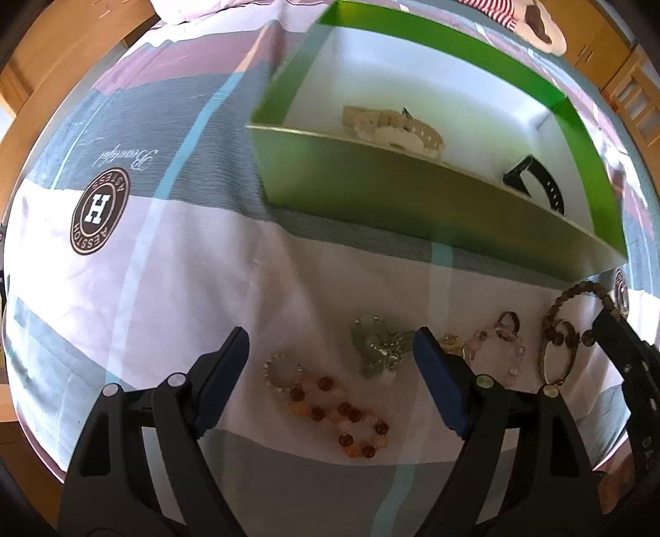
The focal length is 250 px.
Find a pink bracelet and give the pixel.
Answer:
[499,350]

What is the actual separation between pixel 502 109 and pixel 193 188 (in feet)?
1.072

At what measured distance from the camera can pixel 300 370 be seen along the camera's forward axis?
0.129 metres

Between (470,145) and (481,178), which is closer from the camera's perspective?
(481,178)

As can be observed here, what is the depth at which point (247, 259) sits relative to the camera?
0.143m

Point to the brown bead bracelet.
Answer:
(573, 339)

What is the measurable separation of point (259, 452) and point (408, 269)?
0.467 ft

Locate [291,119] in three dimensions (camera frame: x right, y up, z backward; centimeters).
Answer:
(-2.4, 8.9, -14.0)

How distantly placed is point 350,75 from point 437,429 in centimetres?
29.6

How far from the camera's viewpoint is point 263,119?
9.7 cm

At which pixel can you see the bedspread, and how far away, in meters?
(164, 289), 0.135 meters

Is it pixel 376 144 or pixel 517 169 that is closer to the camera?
pixel 376 144

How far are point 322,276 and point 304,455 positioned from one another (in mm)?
107

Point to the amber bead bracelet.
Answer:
(338, 413)

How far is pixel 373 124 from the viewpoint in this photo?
154 millimetres

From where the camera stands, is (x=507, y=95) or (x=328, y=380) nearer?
(x=328, y=380)

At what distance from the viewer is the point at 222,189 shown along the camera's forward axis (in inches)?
6.07

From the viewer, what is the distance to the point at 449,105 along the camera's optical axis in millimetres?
194

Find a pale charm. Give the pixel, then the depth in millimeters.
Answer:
[373, 346], 135 millimeters

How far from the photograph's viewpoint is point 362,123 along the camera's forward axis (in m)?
0.148

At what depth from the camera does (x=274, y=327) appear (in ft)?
0.441

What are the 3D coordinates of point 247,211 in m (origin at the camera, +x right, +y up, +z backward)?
(-0.051, 0.032, -0.151)
